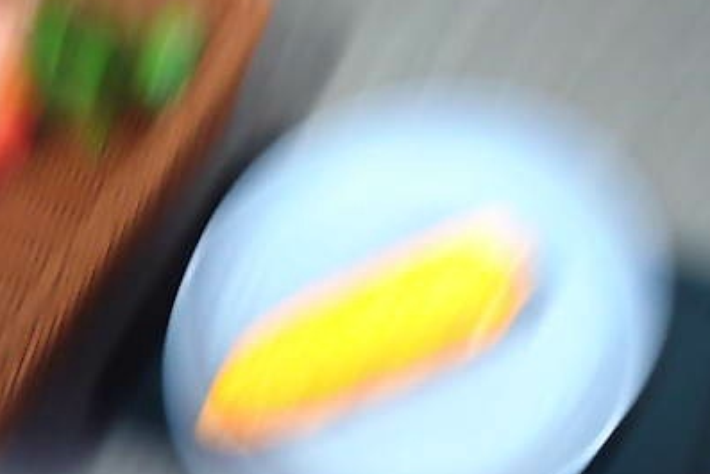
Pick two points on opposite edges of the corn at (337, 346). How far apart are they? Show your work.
True size ≈ 14.6 cm
Endpoints: (200, 412), (528, 257)
Apparent size = sqrt((528 - 200)^2 + (412 - 257)^2) = 363 px
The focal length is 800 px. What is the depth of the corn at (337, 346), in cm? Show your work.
Distance from the camera = focal length * true size / apparent size = 800 * 14.6 / 363 = 32.2 cm
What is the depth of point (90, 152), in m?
0.43
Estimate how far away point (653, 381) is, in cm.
33.3
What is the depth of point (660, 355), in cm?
33.8
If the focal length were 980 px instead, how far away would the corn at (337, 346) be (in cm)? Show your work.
Distance from the camera = focal length * true size / apparent size = 980 * 14.6 / 363 = 39.4 cm
